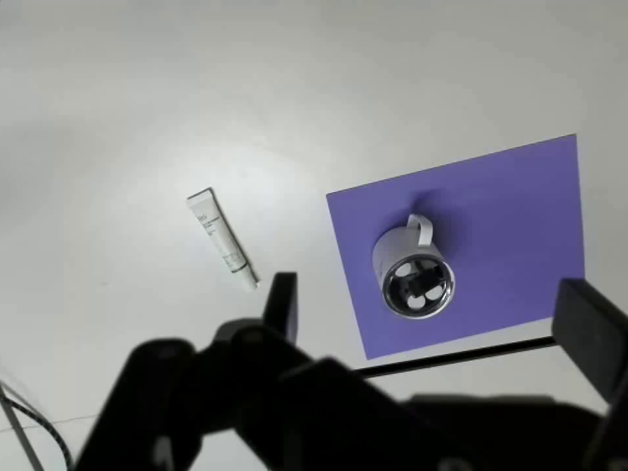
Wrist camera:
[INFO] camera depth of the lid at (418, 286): 55.8 centimeters
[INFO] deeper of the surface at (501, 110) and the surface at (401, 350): the surface at (401, 350)
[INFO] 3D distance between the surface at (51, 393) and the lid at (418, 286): 54.4 centimeters
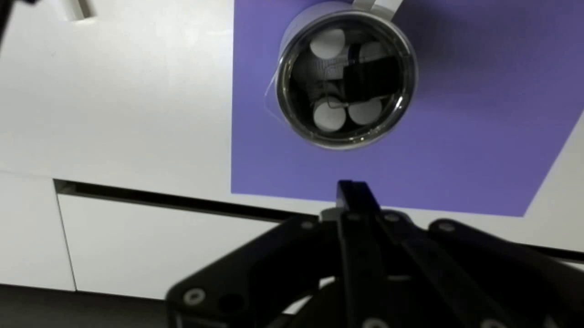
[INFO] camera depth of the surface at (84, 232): 38.7 centimeters
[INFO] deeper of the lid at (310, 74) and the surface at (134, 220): the surface at (134, 220)
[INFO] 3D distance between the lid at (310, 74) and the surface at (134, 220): 28.2 centimeters
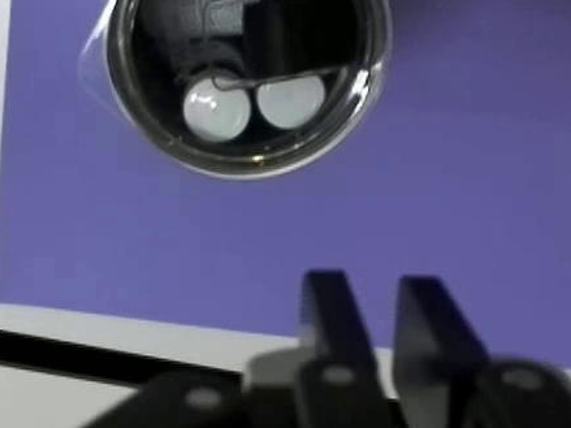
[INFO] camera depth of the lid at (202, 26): 29.3 centimeters
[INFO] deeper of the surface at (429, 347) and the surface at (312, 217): the surface at (312, 217)
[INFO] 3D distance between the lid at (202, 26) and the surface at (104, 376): 21.4 centimeters
